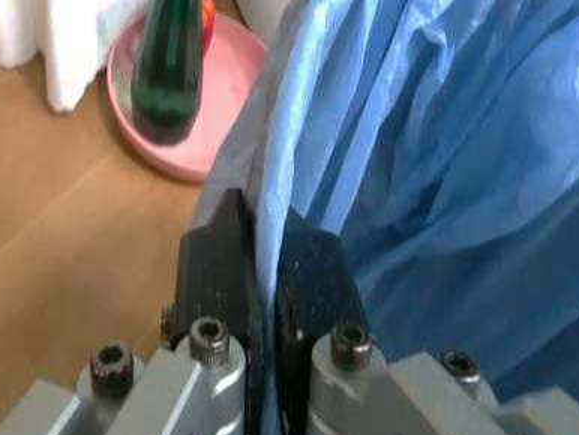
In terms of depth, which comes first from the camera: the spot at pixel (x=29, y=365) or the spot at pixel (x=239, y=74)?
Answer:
spot at pixel (x=29, y=365)
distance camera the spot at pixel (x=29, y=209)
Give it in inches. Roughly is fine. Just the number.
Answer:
18
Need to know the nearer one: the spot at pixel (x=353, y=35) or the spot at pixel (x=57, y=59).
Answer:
spot at pixel (x=353, y=35)
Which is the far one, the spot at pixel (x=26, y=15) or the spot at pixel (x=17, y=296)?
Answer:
spot at pixel (x=26, y=15)
